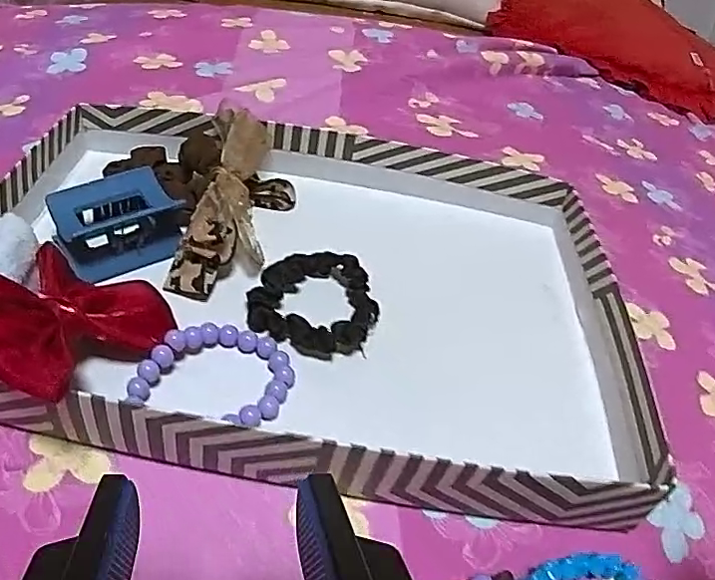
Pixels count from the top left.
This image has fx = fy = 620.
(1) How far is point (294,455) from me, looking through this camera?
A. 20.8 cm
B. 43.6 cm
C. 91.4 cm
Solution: A
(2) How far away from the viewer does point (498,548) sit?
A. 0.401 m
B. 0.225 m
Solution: B
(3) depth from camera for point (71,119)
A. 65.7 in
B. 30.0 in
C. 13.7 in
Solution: C
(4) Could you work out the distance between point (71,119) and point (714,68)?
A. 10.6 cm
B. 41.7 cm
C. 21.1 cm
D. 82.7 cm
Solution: D
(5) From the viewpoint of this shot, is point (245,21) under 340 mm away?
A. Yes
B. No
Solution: B
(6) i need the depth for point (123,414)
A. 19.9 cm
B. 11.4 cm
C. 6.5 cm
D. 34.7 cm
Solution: A
